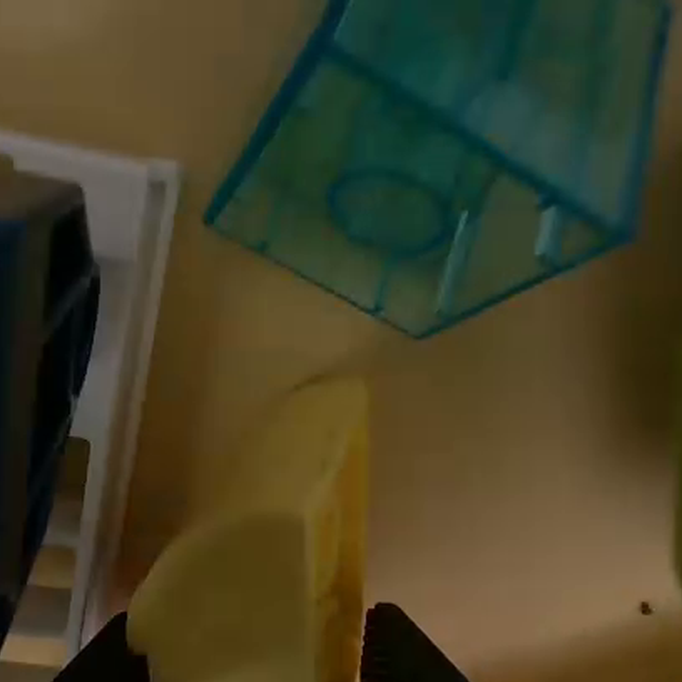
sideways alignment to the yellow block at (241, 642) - left: 0.2 centimeters
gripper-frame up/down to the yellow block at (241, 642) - up: 2.0 centimeters
